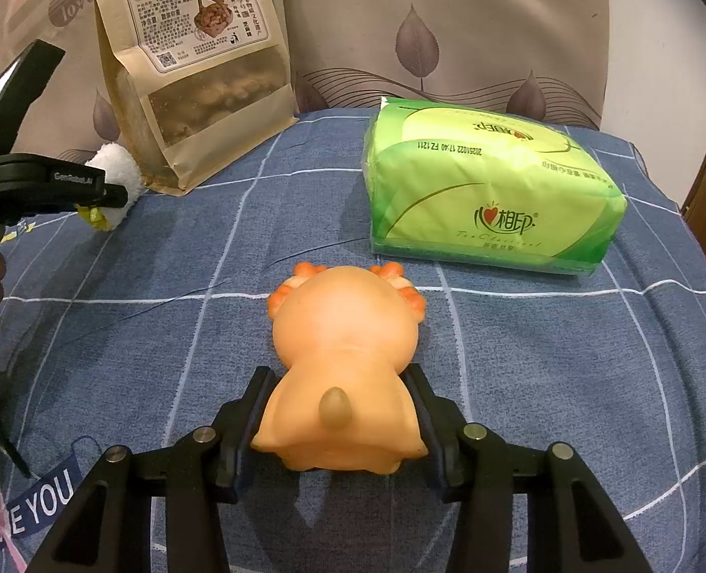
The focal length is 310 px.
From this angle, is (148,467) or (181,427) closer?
(148,467)

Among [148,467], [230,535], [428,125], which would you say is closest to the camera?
[148,467]

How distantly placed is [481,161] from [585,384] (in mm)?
114

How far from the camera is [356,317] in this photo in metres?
0.097

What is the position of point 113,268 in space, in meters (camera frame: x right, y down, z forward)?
(-0.171, -0.014, 0.176)

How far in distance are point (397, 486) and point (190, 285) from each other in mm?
145

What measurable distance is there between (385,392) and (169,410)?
0.098 meters

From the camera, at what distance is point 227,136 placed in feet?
0.799

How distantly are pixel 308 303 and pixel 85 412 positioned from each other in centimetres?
13.5

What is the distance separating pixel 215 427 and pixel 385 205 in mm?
114

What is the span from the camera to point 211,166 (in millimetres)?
241

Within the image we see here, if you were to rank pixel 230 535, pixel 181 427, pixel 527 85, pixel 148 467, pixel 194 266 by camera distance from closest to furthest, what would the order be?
pixel 148 467 → pixel 230 535 → pixel 181 427 → pixel 194 266 → pixel 527 85

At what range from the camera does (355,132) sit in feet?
0.913

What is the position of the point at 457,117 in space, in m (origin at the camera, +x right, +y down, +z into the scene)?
(0.055, -0.086, 0.137)

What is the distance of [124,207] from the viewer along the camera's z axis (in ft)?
0.660

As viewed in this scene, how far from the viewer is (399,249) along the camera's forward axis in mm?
156

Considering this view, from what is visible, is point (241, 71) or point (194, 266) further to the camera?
point (241, 71)

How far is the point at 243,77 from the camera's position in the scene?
0.748ft

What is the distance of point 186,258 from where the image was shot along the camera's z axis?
6.88 inches

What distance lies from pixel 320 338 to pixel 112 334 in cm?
13.5

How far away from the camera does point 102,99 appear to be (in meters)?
0.284

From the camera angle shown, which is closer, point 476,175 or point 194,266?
point 476,175

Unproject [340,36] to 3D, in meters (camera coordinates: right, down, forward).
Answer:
(-0.009, -0.285, 0.271)
